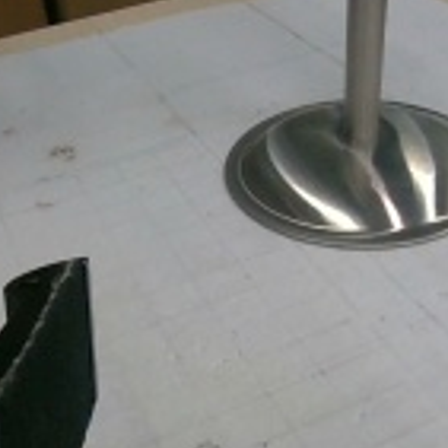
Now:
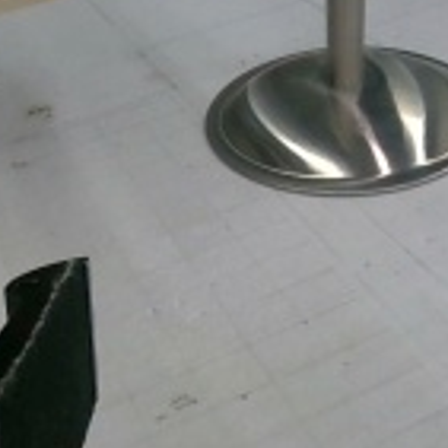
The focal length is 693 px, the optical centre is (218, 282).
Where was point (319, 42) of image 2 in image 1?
[336, 93]
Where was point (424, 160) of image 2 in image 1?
[434, 217]
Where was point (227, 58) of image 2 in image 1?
[244, 106]
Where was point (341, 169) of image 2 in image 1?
[356, 223]
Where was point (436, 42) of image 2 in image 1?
[446, 99]
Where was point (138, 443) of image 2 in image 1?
out of view
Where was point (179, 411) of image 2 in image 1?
out of view
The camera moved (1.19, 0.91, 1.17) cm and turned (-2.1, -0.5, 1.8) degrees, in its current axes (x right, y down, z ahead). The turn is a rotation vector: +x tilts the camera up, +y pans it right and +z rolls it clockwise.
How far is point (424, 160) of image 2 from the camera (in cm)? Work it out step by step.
Match in image 1: (434, 217)
Lens distortion: small
Corrected for the turn = (434, 217) rotated by (2.1, 0.5, -1.8) degrees = (439, 184)
Disparity in y = 184 - 160 = 24 px
Pixels from centre = 184 - 282 = -98 px
Depth = (focal length × move down - pixels from centre × move ahead) / disparity = (693 × 0.91 - (-98) × 1.17) / 24 = (630.63 - (-114.66)) / 24 = 745.29 / 24 = 31.1 cm
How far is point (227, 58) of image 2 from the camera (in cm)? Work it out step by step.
Match in image 1: (244, 106)
Lens distortion: small
Corrected for the turn = (244, 106) rotated by (2.1, 0.5, -1.8) degrees = (244, 78)
Disparity in y = 78 - 58 = 20 px
Pixels from centre = 78 - 282 = -204 px
Depth = (focal length × move down - pixels from centre × move ahead) / disparity = (693 × 0.91 - (-204) × 1.17) / 20 = (630.63 - (-238.68)) / 20 = 869.31 / 20 = 43.5 cm
